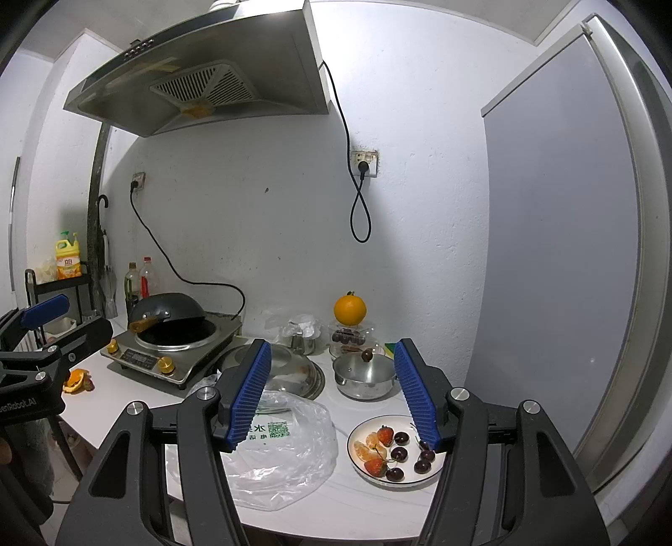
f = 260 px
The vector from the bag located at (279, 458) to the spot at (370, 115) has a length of 101.2 centimeters.
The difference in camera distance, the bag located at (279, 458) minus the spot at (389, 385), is -19.7 centimeters.
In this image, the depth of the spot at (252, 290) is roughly 90.6 centimeters.
